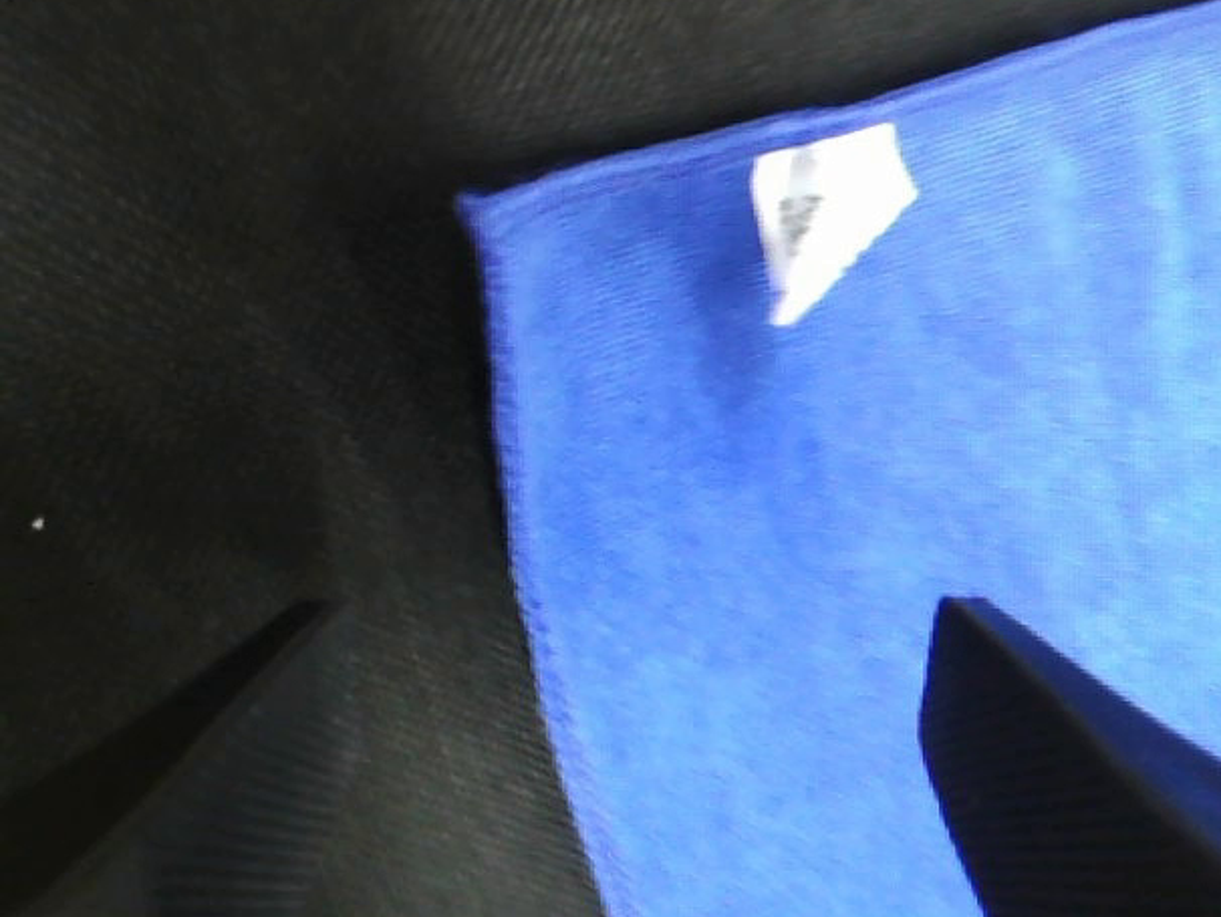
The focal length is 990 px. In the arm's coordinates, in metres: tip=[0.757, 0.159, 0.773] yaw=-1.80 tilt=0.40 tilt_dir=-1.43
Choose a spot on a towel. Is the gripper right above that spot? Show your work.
Towel: at (1028, 412)
Spot straight below the gripper: (541, 555)
Offset right in the image: about 0.097 m
Offset up in the image: about 0.017 m
Image right, in the arm's axes = (cos(yaw), sin(yaw)) = (cos(-1.80), sin(-1.80)) = (-0.227, -0.974)
Image up, in the arm's axes = (-sin(yaw), cos(yaw)) = (0.974, -0.227)
Move = offset right * image right + offset up * image up = 0.097 * (-0.227, -0.974) + 0.017 * (0.974, -0.227) = (-0.005, -0.098) m
Goal = tip + move = (0.757, 0.159) + (-0.005, -0.098) = (0.752, 0.061) m
Length of the move = sqrt((-0.005)^2 + (-0.098)^2) = 0.098 m
Lined up (within 0.02 m)? 0.098 >= 0.02, so no
